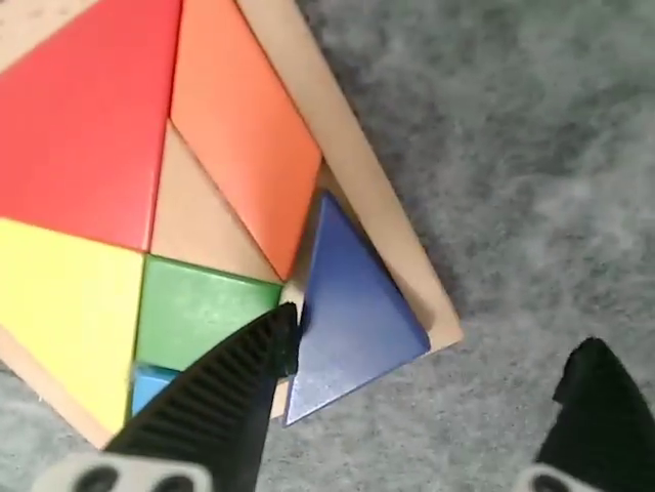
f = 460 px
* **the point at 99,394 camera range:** 0.141 metres.
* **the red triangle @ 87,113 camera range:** 0.107 metres.
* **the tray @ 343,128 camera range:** 0.107 metres.
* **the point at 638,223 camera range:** 0.120 metres.
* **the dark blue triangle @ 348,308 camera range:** 0.116 metres.
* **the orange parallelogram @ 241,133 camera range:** 0.108 metres.
